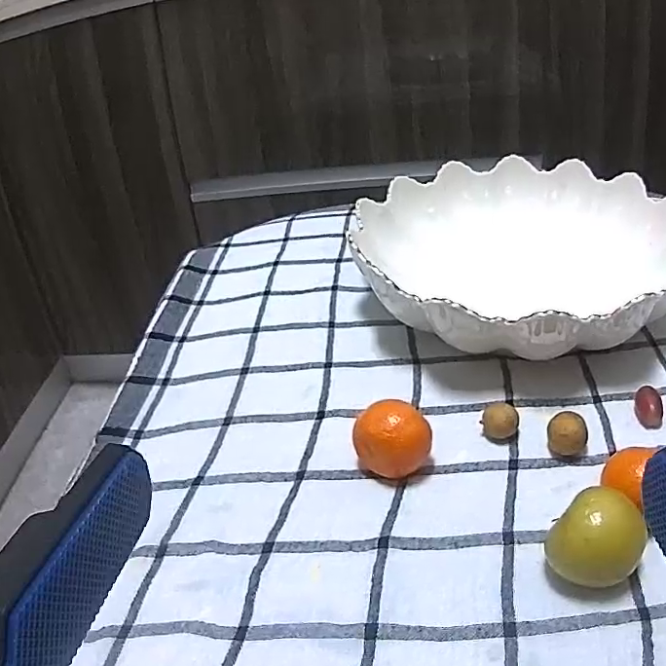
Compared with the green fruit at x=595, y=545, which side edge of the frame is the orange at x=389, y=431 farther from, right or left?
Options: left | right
right

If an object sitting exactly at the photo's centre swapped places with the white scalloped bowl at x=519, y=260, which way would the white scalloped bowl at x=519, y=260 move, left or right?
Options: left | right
left

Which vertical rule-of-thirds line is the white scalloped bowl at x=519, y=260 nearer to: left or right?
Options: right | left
right

